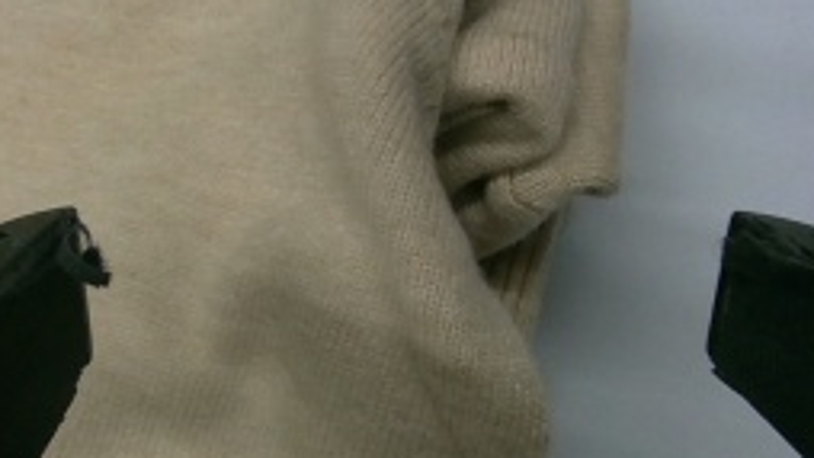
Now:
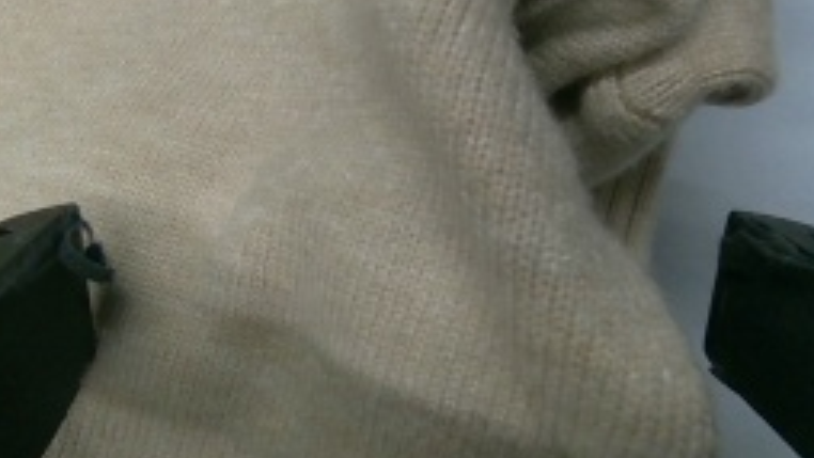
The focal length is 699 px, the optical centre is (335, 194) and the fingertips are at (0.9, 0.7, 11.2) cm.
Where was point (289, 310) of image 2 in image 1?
[268, 338]
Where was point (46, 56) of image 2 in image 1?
[75, 129]
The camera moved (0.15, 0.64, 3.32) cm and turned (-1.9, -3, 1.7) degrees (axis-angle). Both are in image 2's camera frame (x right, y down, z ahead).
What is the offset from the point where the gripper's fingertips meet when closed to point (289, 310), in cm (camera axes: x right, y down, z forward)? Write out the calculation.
Same point in image 1: (268, 338)
Lens distortion: small
Without the rotation = (268, 338) rotated by (1.9, 3, -1.7) degrees = (309, 315)
Shift in x = 309 - 289 = 20 px
Pixels from centre = 309 - 335 = -26 px
Depth = (focal length * move right - pixels from centre * move ahead) / shift = (699 * 0.15 - (-26) * 3.32) / 20 = (104.85 - (-86.32)) / 20 = 191.17 / 20 = 9.6 cm
Right of the camera = (x - centre x) * depth / focal length = (289 - 335) * 9.6 / 699 = -0.6 cm
Down from the camera = (y - centre y) * depth / focal length = (310 - 194) * 9.6 / 699 = 1.6 cm
Offset = (right, down, depth) - fingertips = (-0.6, 1.6, 9.6) - (0.9, 0.7, 11.2) = (-1.5, 0.9, -1.6) cm
Would closing now pinch that exact spot? yes
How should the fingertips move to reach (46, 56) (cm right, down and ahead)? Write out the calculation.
Same point in image 1: (75, 129)
Lens distortion: small
Without the rotation = (75, 129) rotated by (1.9, 3, -1.7) degrees = (113, 114)
Shift in x = 113 - 46 = 67 px
Pixels from centre = 113 - 335 = -222 px
Depth = (focal length * move right - pixels from centre * move ahead) / shift = (699 * 0.15 - (-222) * 3.32) / 67 = (104.85 - (-737.04)) / 67 = 841.89 / 67 = 12.6 cm
Right of the camera = (x - centre x) * depth / focal length = (46 - 335) * 12.6 / 699 = -5.2 cm
Down from the camera = (y - centre y) * depth / focal length = (56 - 194) * 12.6 / 699 = -2.5 cm
Offset = (right, down, depth) - fingertips = (-5.2, -2.5, 12.6) - (0.9, 0.7, 11.2) = (-6.1, -3.2, 1.4) cm
Would closing now pinch that exact spot? no
